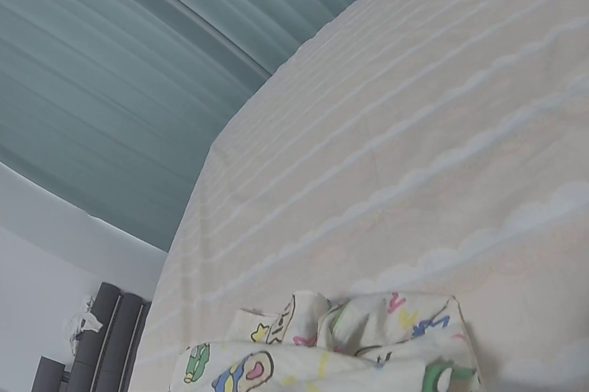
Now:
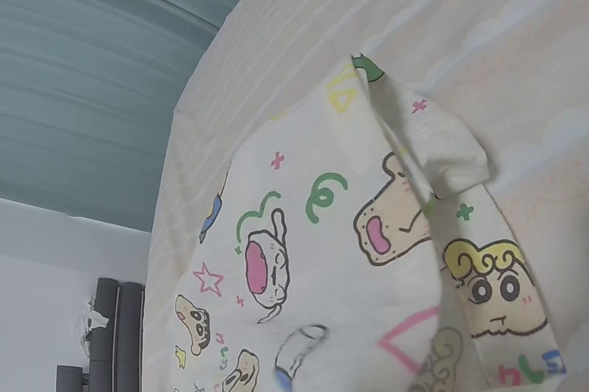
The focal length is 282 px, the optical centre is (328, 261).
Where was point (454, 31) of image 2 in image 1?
[499, 202]
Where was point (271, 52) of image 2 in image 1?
[314, 134]
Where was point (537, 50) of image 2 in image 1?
[576, 258]
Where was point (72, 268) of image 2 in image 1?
[77, 266]
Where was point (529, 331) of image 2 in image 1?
out of view
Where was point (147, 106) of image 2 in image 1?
[187, 132]
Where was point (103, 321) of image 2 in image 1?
[96, 325]
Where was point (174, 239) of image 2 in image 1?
[185, 288]
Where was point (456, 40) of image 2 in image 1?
[499, 213]
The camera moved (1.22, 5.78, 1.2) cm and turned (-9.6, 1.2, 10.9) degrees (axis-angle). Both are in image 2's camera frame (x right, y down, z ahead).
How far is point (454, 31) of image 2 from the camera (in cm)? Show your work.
In image 1: (499, 202)
Lens distortion: too large to triangulate
Depth by eye ~ 12.8 cm
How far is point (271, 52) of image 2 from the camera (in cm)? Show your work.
In image 1: (314, 134)
Lens distortion: too large to triangulate
Depth by eye ~ 33.4 cm
